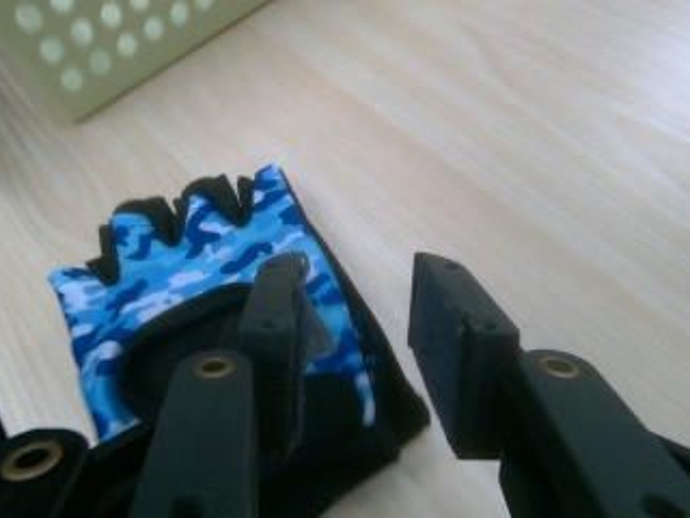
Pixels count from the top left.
Say the depth of the point at 488,348. Tell me briefly.
7.3 centimeters or so.
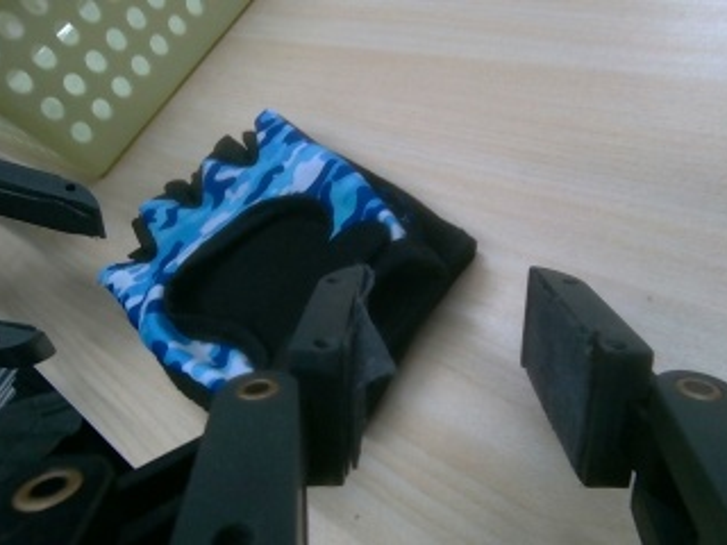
Say the depth of the point at 332,89. Tell me briefly.
22.3 centimeters or so.
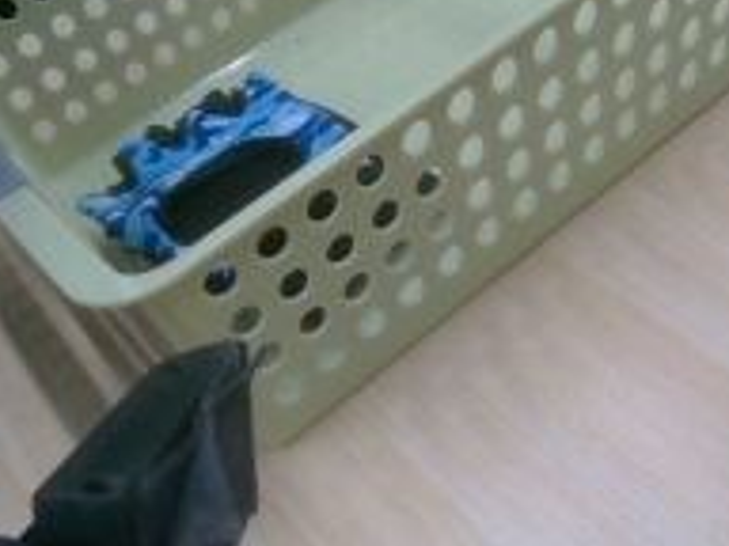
Say the depth of the point at 343,411. Tell me briefly.
24.7 centimeters or so.
